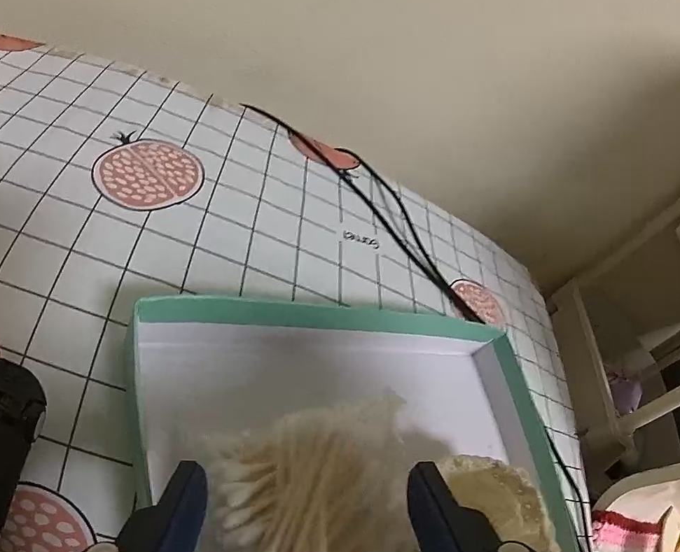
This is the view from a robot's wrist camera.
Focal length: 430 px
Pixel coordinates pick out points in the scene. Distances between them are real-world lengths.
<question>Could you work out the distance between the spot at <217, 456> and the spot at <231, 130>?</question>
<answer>Just about 24.9 centimeters.</answer>
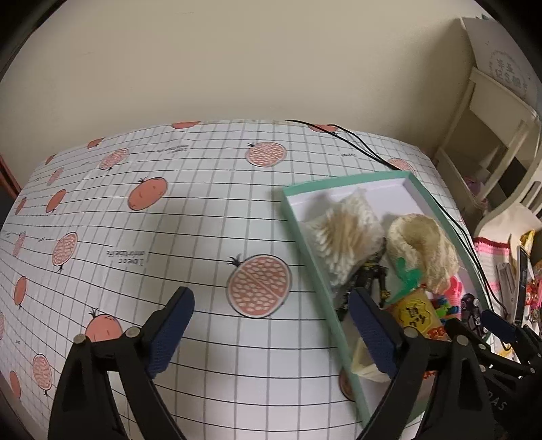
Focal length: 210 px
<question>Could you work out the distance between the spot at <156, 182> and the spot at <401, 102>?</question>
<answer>Just about 54.1 centimeters.</answer>
